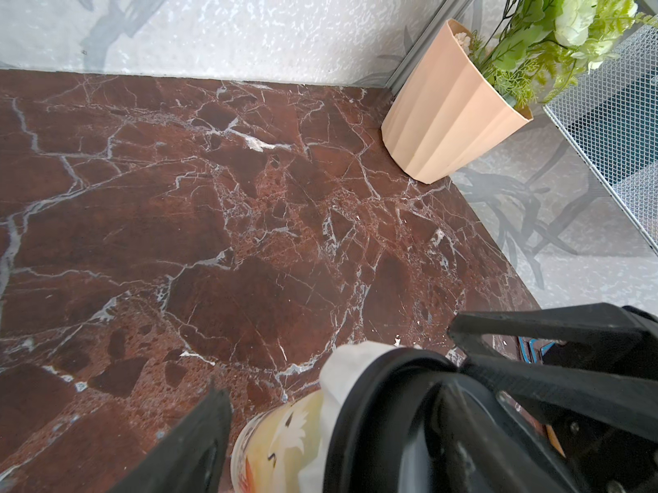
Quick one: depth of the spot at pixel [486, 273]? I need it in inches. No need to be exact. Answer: About 21 in from the camera.
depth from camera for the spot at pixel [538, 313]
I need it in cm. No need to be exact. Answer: 13 cm.
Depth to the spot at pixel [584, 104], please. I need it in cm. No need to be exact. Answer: The camera is 43 cm from the spot at pixel [584, 104].
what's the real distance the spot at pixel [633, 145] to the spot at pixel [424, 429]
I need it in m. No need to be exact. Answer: I get 0.57 m.
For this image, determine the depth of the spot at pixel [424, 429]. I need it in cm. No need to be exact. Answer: 9 cm, roughly.
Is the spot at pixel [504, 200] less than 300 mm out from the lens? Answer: nope
